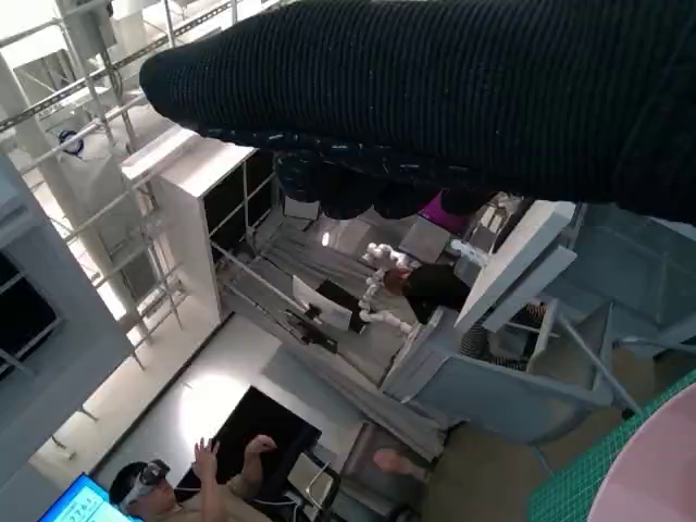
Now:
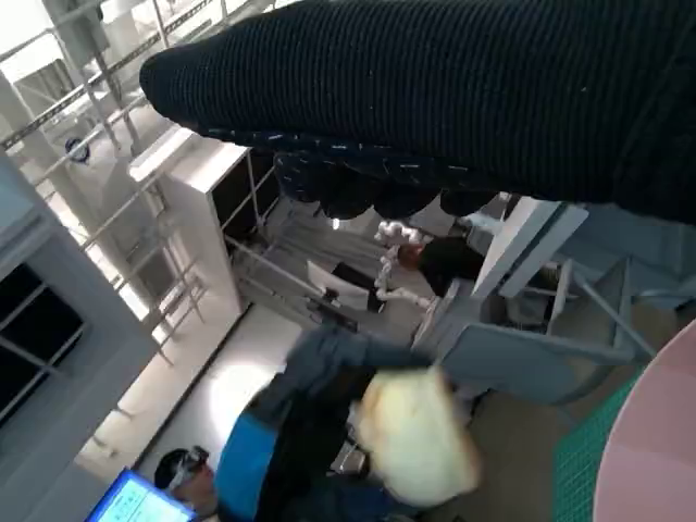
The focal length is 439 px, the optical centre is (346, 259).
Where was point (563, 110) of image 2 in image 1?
on the gripper
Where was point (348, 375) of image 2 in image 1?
moved
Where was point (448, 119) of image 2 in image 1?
on the gripper
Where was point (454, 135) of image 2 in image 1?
on the gripper
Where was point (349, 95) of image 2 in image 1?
on the gripper
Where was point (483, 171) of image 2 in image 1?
on the gripper
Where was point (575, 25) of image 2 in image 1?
on the gripper
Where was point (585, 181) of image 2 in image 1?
on the gripper
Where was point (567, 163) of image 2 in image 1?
on the gripper
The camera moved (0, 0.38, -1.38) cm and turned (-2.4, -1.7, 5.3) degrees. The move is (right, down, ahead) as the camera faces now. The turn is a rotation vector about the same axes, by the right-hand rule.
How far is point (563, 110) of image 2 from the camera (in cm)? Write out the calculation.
Match in image 1: it moves with the camera, so can't triangulate
Depth by eye: about 5.8 cm
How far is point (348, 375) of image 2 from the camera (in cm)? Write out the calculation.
Match in image 1: it moved, so can't triangulate
Depth by eye: about 21.4 cm
